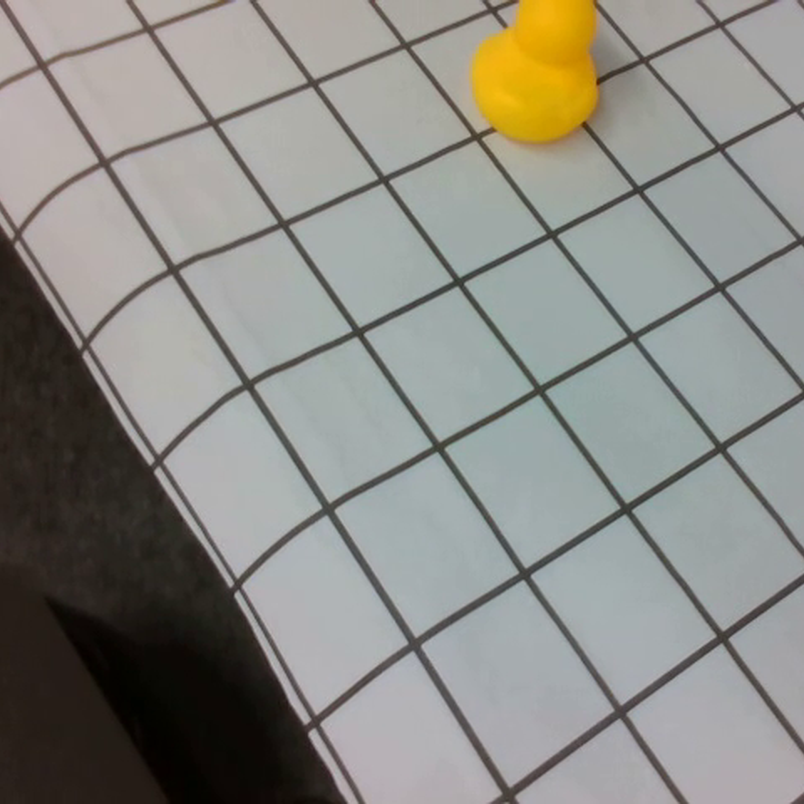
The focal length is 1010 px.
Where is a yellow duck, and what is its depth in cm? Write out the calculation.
Location: (540, 76)
Endpoints: (471, 72), (595, 72)
Size in the image = 595 - 471 = 124 px
True size ≈ 4.5 cm
Distance from the camera = focal length * true size / size in the image = 1010 * 4.5 / 124 = 36.7 cm
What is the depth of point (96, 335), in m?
0.327
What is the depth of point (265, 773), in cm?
109.5
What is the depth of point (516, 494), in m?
0.315
